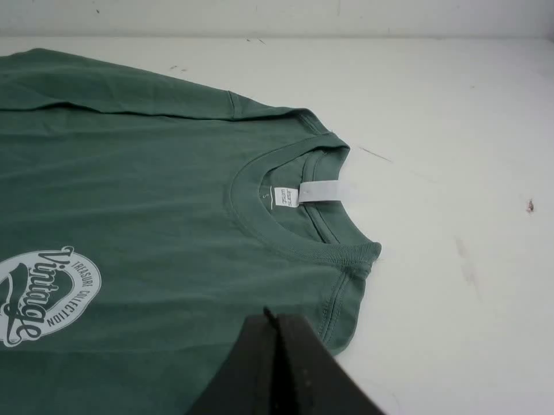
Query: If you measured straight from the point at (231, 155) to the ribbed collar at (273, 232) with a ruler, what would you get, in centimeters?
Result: ~11.7 cm
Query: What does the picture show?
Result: A dark green shirt with a white "Vintage" print lies on a scuffed, pale surface, with dark gripper fingers at the bottom edge.
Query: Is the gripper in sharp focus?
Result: No, the dark gripper at the bottom of the photo is blurry.
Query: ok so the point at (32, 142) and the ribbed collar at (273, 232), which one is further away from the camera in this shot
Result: the point at (32, 142)
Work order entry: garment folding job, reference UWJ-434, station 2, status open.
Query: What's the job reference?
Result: The job reference is UWJ-434.
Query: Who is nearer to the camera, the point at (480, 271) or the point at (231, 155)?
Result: the point at (480, 271)
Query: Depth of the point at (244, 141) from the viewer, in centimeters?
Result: ~49.2 cm
